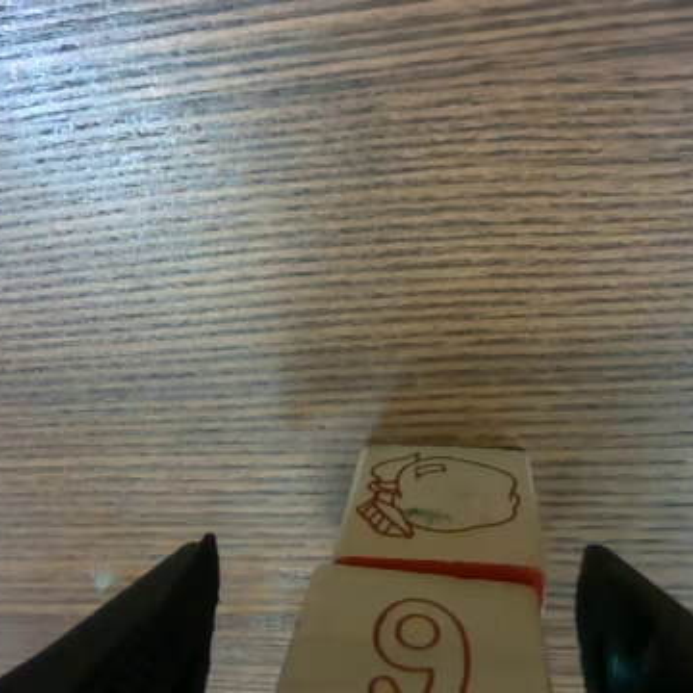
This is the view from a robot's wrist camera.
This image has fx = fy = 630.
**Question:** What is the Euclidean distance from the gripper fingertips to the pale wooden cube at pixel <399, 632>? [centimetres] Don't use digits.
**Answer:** Two centimetres

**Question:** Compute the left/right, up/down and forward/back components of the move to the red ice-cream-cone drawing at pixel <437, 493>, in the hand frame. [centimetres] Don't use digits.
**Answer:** Right one centimetre; up one centimetre; forward one centimetre

